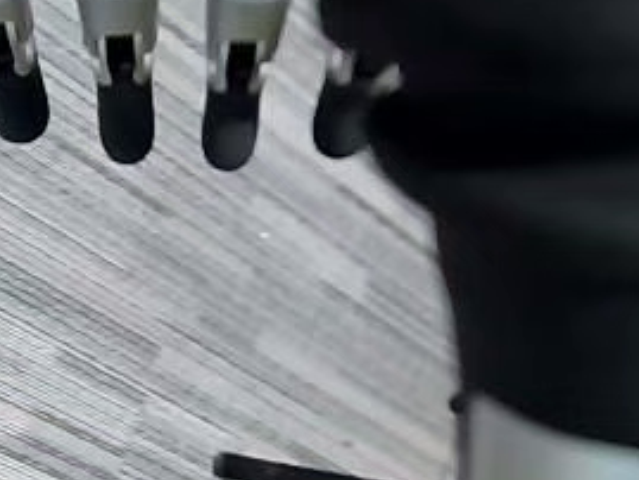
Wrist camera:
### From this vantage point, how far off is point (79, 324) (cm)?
61.3

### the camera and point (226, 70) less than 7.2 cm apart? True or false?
False

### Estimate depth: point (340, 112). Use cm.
14.4

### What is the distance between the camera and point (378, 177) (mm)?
848

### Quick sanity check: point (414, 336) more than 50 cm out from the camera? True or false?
True

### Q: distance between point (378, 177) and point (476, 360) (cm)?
78.8

